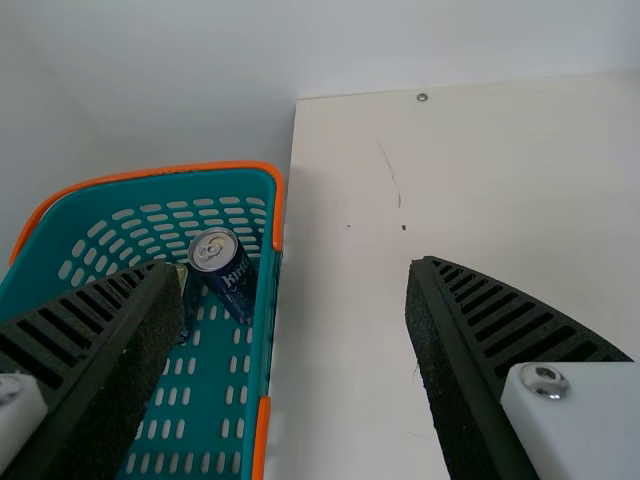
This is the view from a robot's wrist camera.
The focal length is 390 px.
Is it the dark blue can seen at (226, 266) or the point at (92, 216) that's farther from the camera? the point at (92, 216)
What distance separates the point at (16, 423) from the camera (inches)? 2.4in
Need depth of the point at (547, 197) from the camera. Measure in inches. 15.9in
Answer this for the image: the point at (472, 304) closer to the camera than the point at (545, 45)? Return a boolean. true
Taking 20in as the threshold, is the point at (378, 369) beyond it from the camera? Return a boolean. false
